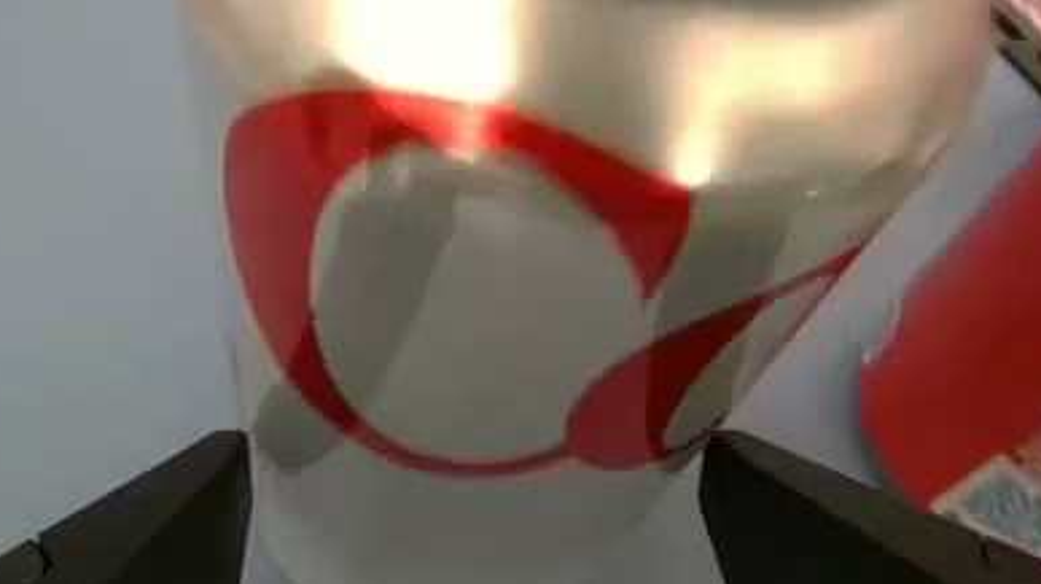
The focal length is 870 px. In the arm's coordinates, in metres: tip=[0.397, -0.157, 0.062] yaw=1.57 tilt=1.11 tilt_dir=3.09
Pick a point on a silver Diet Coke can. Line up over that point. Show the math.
Silver Diet Coke can: pixel (550, 230)
Spot straight below the gripper: (476, 469)
Error right in the image: about -0.004 m
Error up in the image: about -0.011 m, after correcting for the viewing angle (in raw pixels, the point is above the landing spot)
Image right, in the arm's axes = (cos(yaw), sin(yaw)) = (cos(1.57), sin(1.57)) = (0.001, 1.000)
Image up, in the arm's axes = (-sin(yaw), cos(yaw)) = (-1.000, 0.001)
Move = error right * image right + error up * image up = -0.004 * (0.001, 1.000) + (-0.011) * (-1.000, 0.001) = (0.011, -0.004) m
Goal = tip + move = (0.397, -0.157) + (0.011, -0.004) = (0.408, -0.161) m
Length of the move = sqrt(0.011^2 + (-0.004)^2) = 0.012 m
Already lined up (within 0.02 m)? 0.012 < 0.02, so yes
